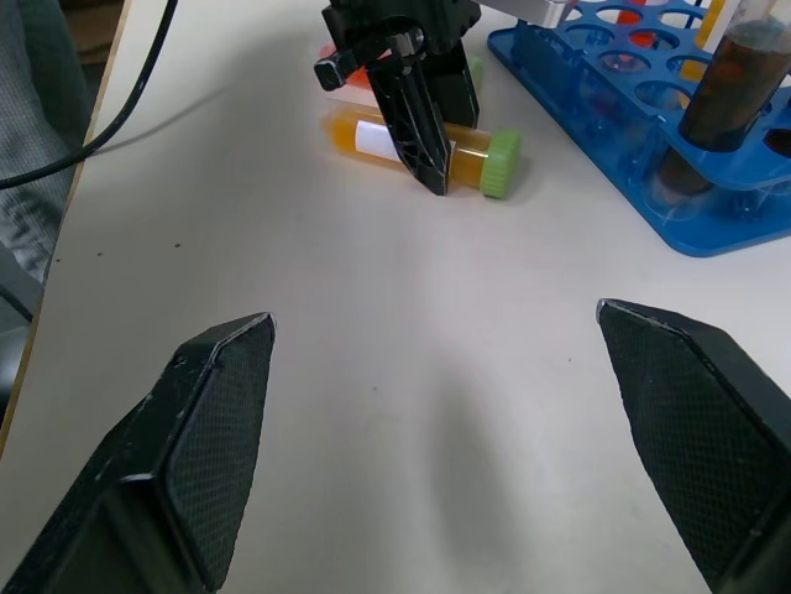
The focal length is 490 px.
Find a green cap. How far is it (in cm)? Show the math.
Pixel: (507, 142)
Opposite edges: (492, 196), (510, 130)
Apparent size = √((510 − 492)² + (196 − 130)²) = 68 px
True size ≈ 3.5 cm
Distance from the camera = focal length × true size ÷ apparent size = 490 × 3.5 ÷ 68 = 25.2 cm
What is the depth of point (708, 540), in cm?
6.7
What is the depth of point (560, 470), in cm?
16.2
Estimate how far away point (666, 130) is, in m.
0.219
